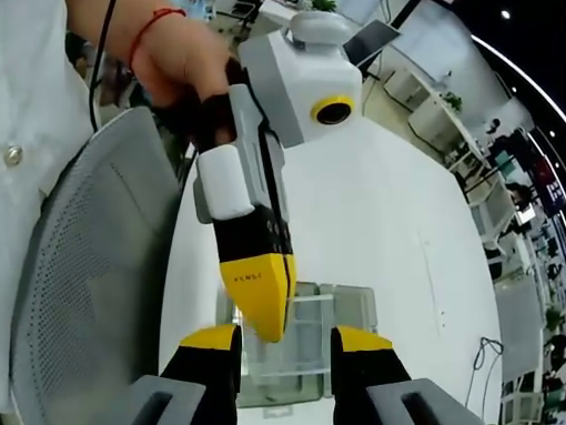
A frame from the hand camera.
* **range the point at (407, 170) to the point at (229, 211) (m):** 0.775
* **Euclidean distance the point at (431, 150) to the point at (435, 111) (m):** 0.719
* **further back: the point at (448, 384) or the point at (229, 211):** point at (448, 384)
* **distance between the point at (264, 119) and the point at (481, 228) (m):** 2.104
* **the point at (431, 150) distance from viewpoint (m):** 3.338
